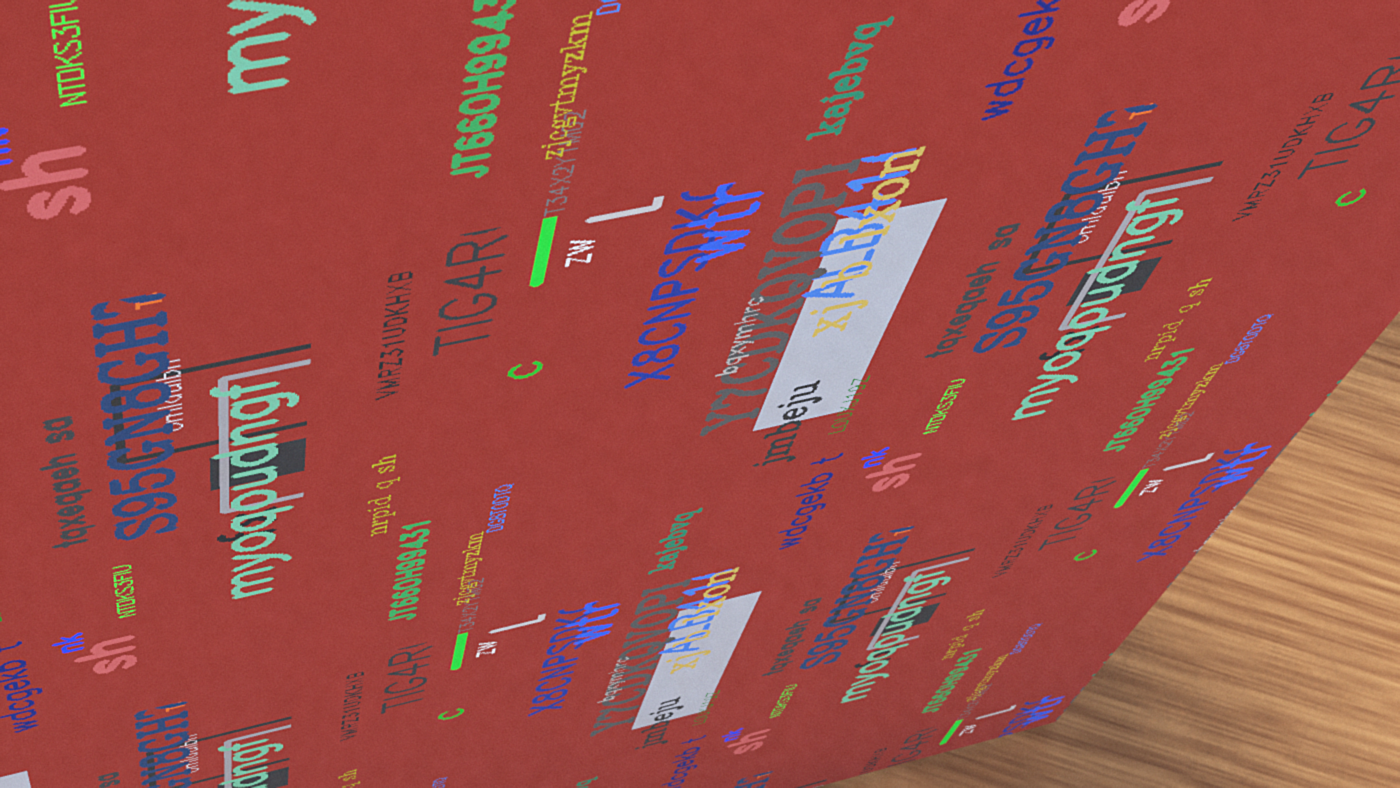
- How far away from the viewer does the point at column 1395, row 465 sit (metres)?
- Its depth is about 0.471 metres.
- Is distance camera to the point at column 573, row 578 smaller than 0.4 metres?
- yep
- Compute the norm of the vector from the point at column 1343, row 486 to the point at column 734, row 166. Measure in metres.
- Roughly 0.282 metres in a straight line.
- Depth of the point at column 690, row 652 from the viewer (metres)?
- 0.332 metres, roughly.
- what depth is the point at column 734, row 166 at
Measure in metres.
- About 0.216 metres.
